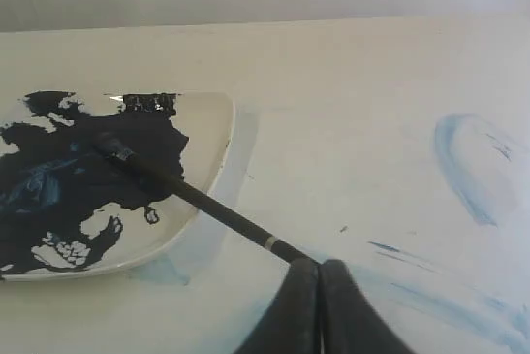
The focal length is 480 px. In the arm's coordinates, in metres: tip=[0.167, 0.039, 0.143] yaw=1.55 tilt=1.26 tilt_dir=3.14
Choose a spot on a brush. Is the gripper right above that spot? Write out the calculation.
Brush: pixel (107, 144)
Spot straight below the gripper: below the image
Offset right in the image: about -0.194 m
Offset up in the image: about 0.294 m
Image right, in the arm's axes = (cos(yaw), sin(yaw)) = (cos(1.55), sin(1.55)) = (0.021, 1.000)
Image up, in the arm's axes = (-sin(yaw), cos(yaw)) = (-1.000, 0.021)
Move = offset right * image right + offset up * image up = -0.194 * (0.021, 1.000) + 0.294 * (-1.000, 0.021) = (-0.298, -0.188) m
Target = tip + move = (0.167, 0.039) + (-0.298, -0.188) = (-0.131, -0.149) m
Distance to move = sqrt((-0.298)^2 + (-0.188)^2) = 0.352 m
Lined up (within 0.02 m)? 0.352 >= 0.02, so no
